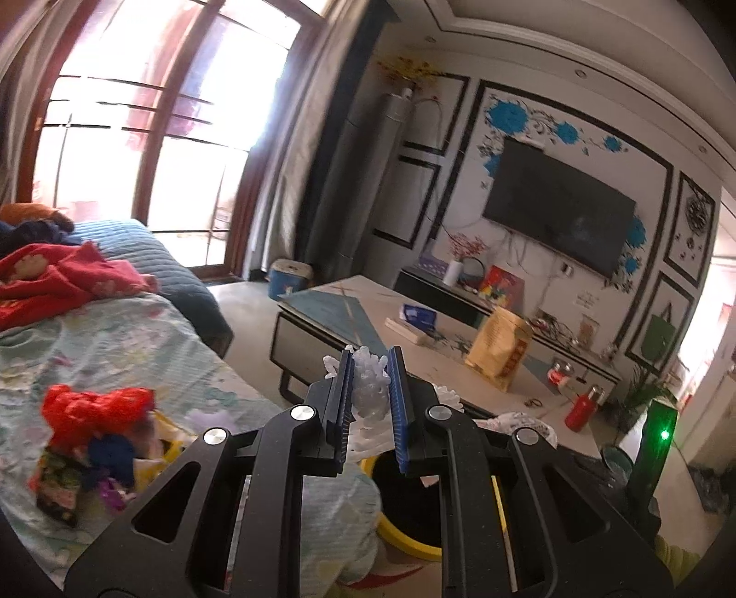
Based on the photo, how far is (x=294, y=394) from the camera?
3.625 feet

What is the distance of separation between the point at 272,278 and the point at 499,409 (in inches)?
63.27

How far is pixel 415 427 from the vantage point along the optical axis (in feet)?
0.239

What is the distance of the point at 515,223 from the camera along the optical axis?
1.972 metres

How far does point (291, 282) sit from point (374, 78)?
6.251ft

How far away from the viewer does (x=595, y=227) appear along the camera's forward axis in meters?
1.639

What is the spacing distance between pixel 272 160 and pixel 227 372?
71.81 inches

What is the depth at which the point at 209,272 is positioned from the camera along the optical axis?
6.146ft

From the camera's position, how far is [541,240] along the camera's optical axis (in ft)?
6.208

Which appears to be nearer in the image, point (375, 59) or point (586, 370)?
point (586, 370)

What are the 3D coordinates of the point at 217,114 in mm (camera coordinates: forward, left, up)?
(1355, 966, 1143)

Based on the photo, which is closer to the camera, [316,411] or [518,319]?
[316,411]

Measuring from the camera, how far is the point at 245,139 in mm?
1643

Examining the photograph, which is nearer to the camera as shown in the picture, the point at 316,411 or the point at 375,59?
the point at 316,411

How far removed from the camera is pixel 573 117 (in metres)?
1.595

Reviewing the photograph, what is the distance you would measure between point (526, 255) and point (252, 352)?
2.074m

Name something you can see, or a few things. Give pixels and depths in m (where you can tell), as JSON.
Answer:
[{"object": "dark television", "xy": [559, 212], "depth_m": 1.778}, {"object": "red crumpled wrapper", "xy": [97, 410]}, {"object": "white foam fruit net", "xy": [368, 391]}, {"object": "red blanket", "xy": [55, 281]}]

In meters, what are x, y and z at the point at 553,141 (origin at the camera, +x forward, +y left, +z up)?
(1.748, -1.545, 1.266)
